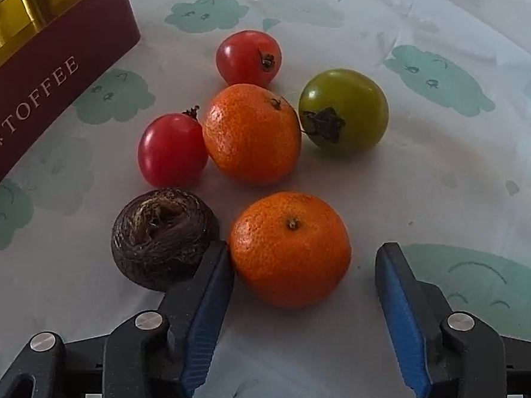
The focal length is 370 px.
> If I flick the dark fruit seen at (163, 234) sideways toward whichever left-or-right border of the image is farthest, does it go left or right?
right
> If this photo were flipped top-to-bottom, would the green tomato seen at (343, 109) be to the right or left of the dark fruit seen at (163, 234)?
right
> Starting a slow downward pan at the top of the picture, which would a viewer see before the other: the mandarin seen at (289, 245) or the green tomato seen at (343, 109)?
the green tomato
